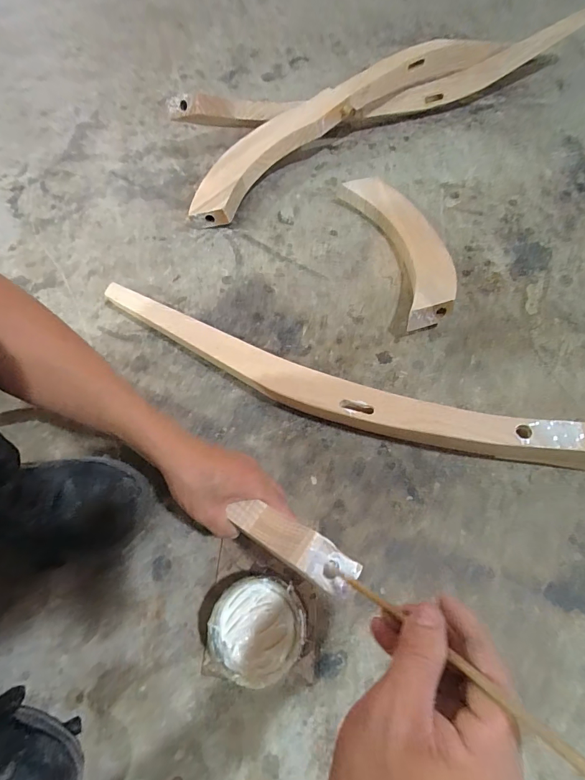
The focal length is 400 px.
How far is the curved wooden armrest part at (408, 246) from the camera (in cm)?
58.3
